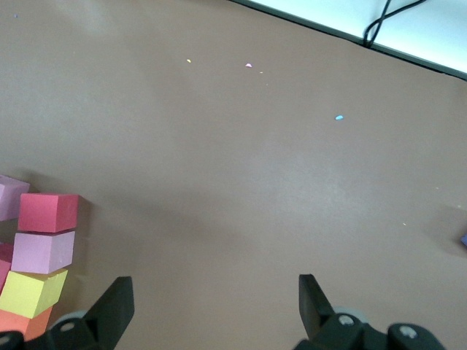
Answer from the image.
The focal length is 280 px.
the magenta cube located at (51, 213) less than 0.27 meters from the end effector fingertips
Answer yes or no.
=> no
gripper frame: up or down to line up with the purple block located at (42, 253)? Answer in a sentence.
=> It's down in the gripper's frame.
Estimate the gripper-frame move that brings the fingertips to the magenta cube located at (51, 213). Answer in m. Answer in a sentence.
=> It's 0.275 meters to the left, 0.031 meters down and 0.277 meters forward in the gripper's frame.
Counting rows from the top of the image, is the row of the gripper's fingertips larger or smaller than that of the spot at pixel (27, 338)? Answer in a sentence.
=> The row number is smaller for the gripper's fingertips.
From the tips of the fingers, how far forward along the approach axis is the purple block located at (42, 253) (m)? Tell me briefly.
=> Estimated 0.267 meters.
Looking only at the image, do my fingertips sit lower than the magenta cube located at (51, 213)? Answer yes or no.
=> Yes.
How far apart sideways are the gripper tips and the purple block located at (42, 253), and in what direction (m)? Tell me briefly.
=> About 0.287 meters to the left, I think.
